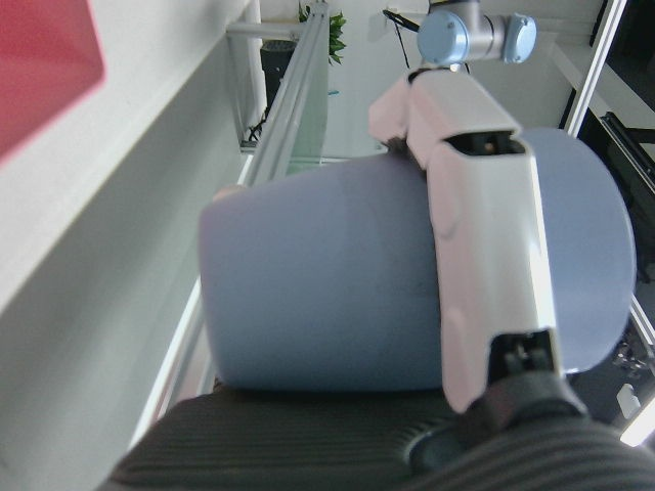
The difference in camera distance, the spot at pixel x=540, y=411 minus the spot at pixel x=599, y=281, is -1.4 inches.
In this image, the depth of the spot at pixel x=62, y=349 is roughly 17.8 inches.
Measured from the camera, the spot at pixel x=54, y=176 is 16.8 inches away.
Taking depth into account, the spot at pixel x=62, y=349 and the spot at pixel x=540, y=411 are 19.1 inches apart.
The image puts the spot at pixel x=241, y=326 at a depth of 4.0 inches.
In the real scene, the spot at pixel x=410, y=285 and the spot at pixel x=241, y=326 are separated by 1.4 inches, point to point.
